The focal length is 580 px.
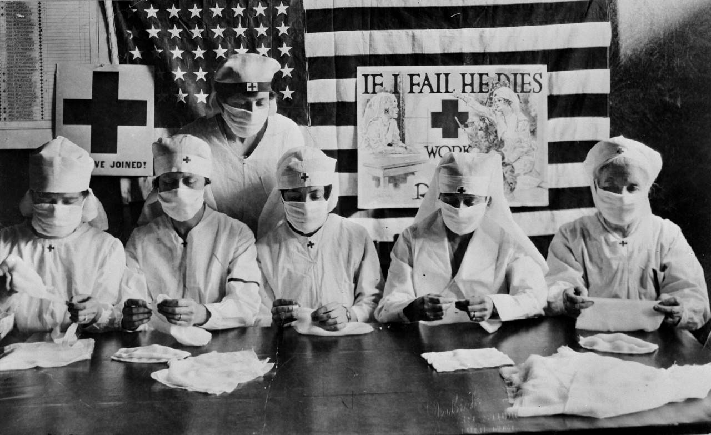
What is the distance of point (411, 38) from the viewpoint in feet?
9.98

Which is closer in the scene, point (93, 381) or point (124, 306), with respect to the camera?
point (93, 381)

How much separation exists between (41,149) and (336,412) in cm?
201

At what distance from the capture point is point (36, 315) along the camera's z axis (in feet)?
9.38

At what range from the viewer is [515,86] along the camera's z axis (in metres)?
3.08

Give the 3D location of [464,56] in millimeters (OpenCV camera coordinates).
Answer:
(575, -846, 3061)

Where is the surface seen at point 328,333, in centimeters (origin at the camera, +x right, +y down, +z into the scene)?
(-13, 57, 284)

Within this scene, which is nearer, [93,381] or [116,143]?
[93,381]

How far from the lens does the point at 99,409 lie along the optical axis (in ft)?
7.16

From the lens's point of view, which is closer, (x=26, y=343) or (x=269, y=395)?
(x=269, y=395)

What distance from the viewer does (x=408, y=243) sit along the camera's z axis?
9.99ft

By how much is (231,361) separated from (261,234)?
0.72 meters

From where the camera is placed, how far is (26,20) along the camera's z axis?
3.00m

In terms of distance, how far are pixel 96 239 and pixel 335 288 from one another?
1.23 metres

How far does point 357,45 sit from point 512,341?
66.1 inches

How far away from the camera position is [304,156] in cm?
292

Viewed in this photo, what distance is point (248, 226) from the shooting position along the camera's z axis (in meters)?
3.05

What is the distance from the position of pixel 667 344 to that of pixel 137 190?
2734mm

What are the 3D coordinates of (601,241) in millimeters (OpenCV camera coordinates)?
(1286, 125, 3039)

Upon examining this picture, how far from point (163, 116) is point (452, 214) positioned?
62.0 inches

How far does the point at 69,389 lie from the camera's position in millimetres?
2326
